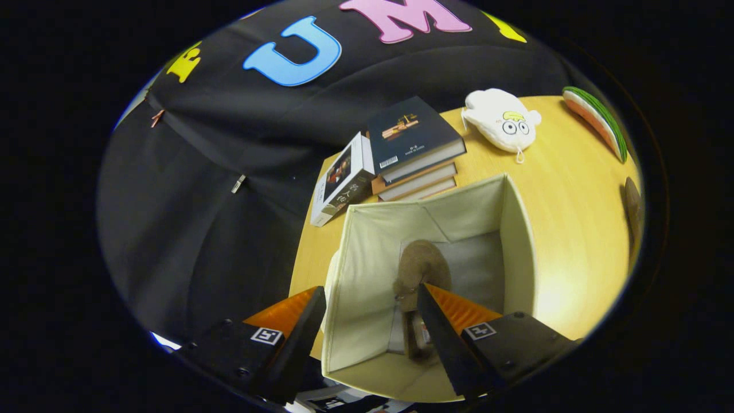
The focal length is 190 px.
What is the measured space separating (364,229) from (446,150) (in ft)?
0.661

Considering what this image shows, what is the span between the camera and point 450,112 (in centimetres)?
49.9

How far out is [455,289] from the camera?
0.266 m

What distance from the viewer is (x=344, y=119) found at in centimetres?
62.6

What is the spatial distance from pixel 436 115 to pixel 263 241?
90.1 centimetres

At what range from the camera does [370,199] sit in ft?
1.470

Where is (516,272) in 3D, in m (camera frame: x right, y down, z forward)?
(0.156, 0.072, 0.149)

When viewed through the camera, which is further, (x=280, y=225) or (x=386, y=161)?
(x=280, y=225)

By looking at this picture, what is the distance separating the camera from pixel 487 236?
10.62 inches

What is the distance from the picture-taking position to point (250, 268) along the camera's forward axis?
27.87 inches

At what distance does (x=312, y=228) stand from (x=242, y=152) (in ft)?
1.853

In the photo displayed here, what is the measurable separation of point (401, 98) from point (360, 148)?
350 mm

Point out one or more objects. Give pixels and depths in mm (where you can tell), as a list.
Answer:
- box [436,229]: 266 mm
- counter [573,229]
- books [413,143]: 311 mm
- plush toy [504,123]: 260 mm

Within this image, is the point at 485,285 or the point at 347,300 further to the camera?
the point at 485,285

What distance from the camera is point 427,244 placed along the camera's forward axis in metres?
0.304

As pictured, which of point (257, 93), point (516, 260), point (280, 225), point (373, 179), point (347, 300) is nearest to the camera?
point (516, 260)

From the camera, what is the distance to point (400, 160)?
0.307 metres

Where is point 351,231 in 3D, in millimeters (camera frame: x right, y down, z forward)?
(-25, 24, 227)
